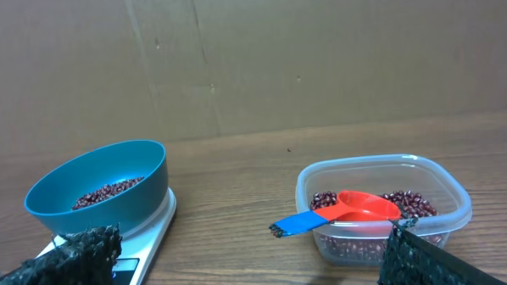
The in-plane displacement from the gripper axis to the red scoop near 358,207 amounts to 106 mm right and 107 mm down.
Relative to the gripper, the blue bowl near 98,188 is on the left.
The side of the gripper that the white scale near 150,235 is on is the left.
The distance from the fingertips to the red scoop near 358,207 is 217 mm.
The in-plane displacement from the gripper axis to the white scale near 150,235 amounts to 132 mm left and 182 mm down.
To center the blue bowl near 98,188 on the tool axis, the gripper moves 236 mm left and 167 mm down.
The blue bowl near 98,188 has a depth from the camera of 413 mm.
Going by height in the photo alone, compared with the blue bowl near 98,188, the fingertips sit lower.
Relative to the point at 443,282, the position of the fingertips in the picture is higher.
